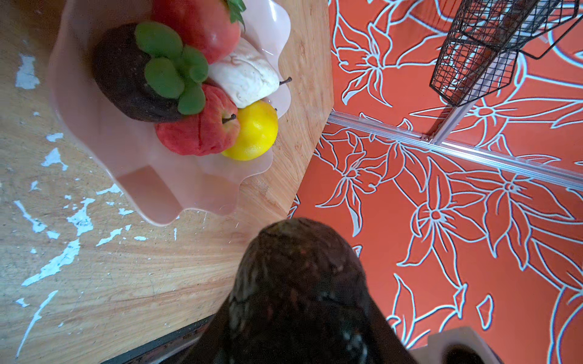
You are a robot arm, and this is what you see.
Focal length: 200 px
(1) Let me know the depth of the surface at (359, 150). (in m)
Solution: Maybe 0.812 metres.
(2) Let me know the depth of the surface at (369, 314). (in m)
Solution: Maybe 0.067 metres.
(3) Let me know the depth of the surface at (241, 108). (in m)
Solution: Maybe 0.243 metres.
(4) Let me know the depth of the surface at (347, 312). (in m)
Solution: Maybe 0.063 metres.
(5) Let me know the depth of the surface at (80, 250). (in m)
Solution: Maybe 0.185 metres.
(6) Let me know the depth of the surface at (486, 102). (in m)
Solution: Maybe 0.540 metres.
